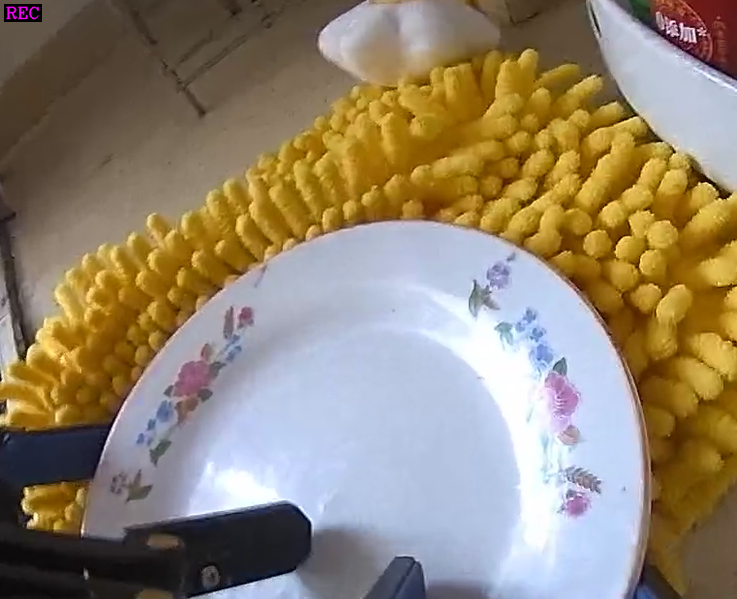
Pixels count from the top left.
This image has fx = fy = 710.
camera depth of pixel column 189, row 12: 49.0 centimeters
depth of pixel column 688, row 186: 18.8 centimeters
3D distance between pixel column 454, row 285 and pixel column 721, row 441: 7.3 centimeters
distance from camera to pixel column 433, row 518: 15.1 centimeters
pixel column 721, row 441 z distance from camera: 14.7 centimeters
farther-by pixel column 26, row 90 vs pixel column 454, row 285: 33.4 centimeters
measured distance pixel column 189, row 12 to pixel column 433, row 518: 45.1 centimeters
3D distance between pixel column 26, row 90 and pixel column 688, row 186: 49.9 centimeters
